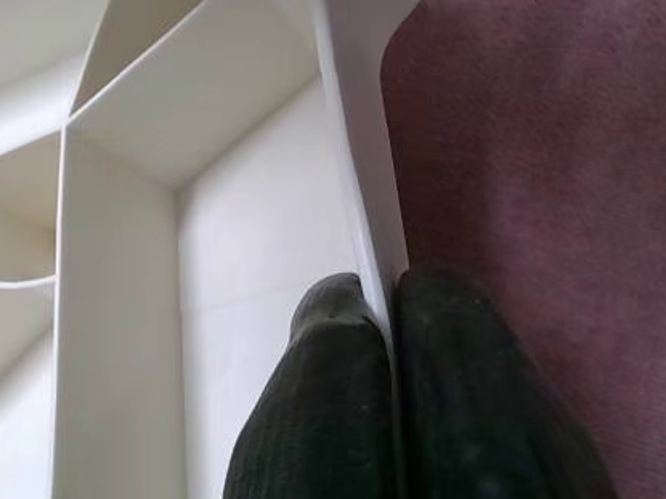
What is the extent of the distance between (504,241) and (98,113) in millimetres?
100

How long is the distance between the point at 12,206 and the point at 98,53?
54mm

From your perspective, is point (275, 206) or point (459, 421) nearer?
point (459, 421)

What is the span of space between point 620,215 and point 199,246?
10.0 centimetres

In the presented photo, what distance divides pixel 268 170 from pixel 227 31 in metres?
0.038

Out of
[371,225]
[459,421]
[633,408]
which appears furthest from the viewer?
[633,408]

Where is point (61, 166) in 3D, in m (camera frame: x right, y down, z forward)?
(-0.063, -0.019, 0.151)

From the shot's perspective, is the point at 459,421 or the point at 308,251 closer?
the point at 459,421

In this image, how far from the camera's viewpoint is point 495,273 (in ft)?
0.502

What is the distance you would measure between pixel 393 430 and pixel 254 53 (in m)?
0.107

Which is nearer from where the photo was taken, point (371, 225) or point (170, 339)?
point (371, 225)

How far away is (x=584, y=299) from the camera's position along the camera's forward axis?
0.463 ft

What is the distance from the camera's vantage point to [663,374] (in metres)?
0.131

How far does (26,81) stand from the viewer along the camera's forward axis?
0.215 metres

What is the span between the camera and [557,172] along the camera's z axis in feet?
0.498

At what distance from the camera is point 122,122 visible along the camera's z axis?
0.156 m

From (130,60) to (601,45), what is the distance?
0.114 meters

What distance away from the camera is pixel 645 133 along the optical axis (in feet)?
0.478

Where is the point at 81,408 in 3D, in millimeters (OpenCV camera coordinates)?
(-52, 33, 134)

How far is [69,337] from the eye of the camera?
0.138 meters

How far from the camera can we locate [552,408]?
0.061 metres

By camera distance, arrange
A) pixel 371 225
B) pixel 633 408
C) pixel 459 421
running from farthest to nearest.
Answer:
pixel 633 408
pixel 371 225
pixel 459 421

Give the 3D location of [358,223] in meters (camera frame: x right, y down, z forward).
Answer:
(0.003, -0.003, 0.085)
